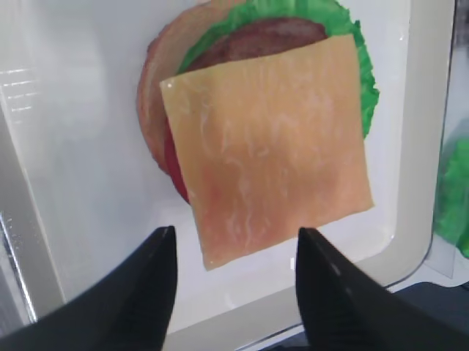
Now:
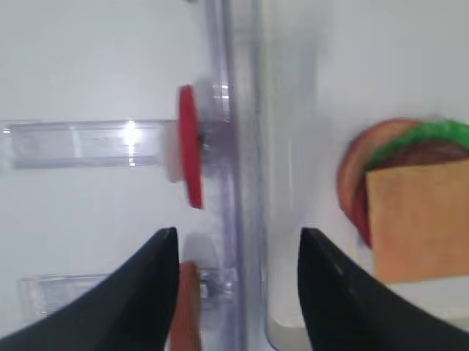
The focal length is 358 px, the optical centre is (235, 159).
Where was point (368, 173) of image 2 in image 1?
[162, 83]
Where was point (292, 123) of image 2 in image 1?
[27, 16]
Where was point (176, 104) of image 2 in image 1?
out of view
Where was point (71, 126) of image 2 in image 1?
out of view
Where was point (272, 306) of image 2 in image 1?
hidden
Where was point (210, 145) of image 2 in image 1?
out of view
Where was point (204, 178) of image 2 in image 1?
out of view
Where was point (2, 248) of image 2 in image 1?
out of view
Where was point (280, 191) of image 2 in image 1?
[39, 151]
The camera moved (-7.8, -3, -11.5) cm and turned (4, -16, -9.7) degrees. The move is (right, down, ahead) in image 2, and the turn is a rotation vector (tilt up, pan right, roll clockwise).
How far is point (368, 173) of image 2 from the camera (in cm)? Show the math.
In image 1: (162, 83)
Lens distortion: small
Without the rotation = (162, 83) rotated by (-4, 16, 9.7) degrees = (274, 107)
Shift in x = 274 − 368 = -94 px
Pixels from centre = 274 − 235 = 39 px
Depth = (focal length × move right − pixels from centre × move ahead) / shift = (358 × (-7.8) − 39 × (-11.5)) / (-94) = (-2792.4 − (-448.5)) / (-94) = -2343.9 / (-94) = 24.9 cm
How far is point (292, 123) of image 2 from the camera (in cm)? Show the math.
In image 1: (27, 16)
Lens distortion: small
Without the rotation = (27, 16) rotated by (-4, 16, 9.7) degrees = (168, 36)
Shift in x = 168 − 292 = -124 px
Pixels from centre = 168 − 235 = -67 px
Depth = (focal length × move right − pixels from centre × move ahead) / shift = (358 × (-7.8) − (-67) × (-11.5)) / (-124) = (-2792.4 − 770.5) / (-124) = -3562.9 / (-124) = 28.7 cm
